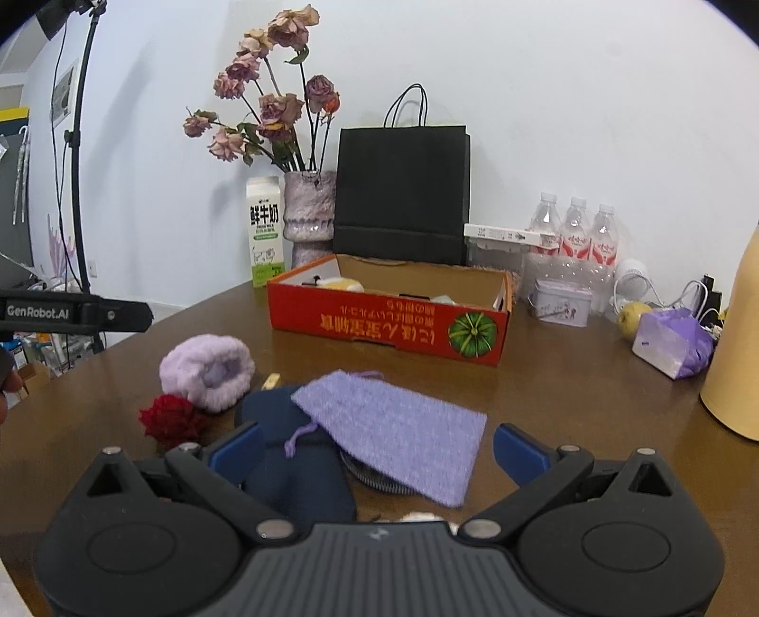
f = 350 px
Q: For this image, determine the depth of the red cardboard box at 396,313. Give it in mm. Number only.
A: 429
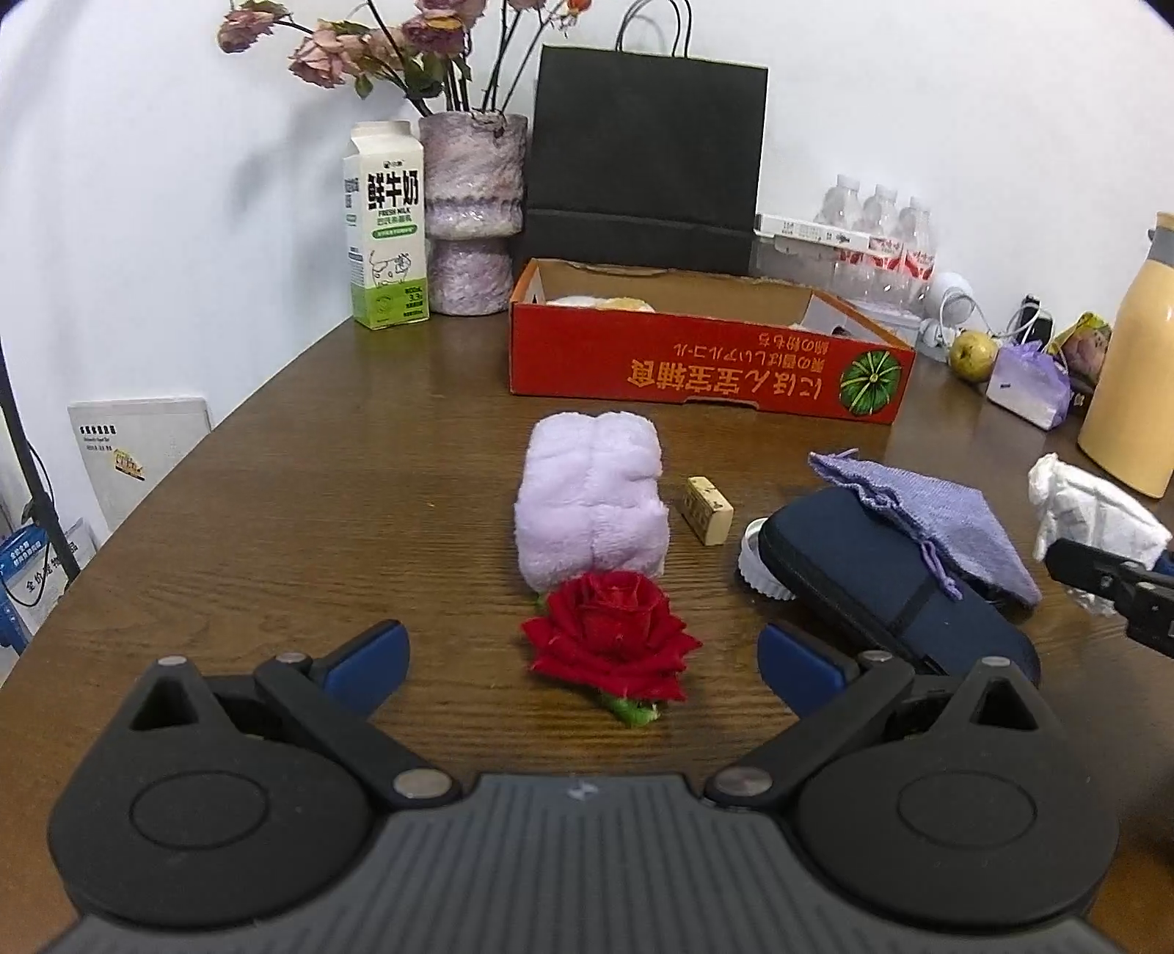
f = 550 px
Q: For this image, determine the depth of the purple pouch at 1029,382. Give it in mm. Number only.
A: 477
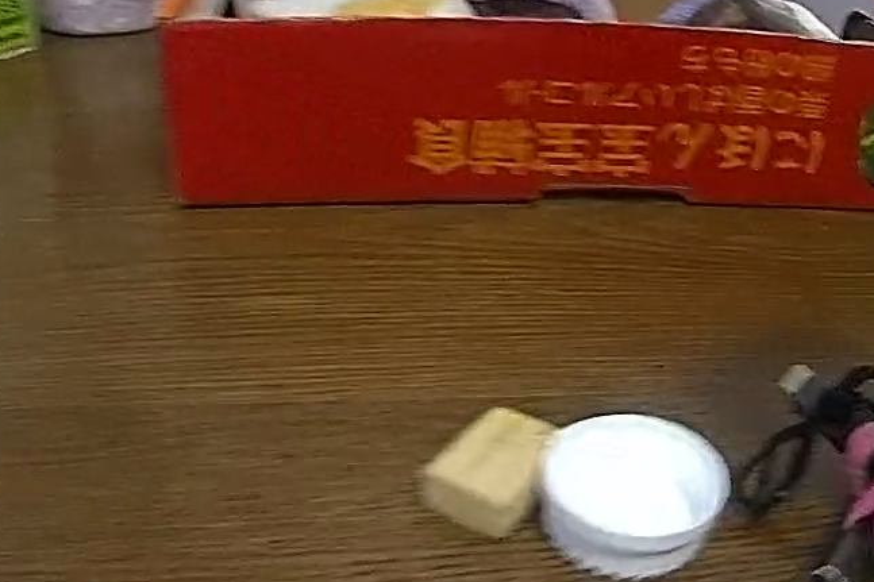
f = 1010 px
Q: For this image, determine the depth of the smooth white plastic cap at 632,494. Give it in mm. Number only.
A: 214
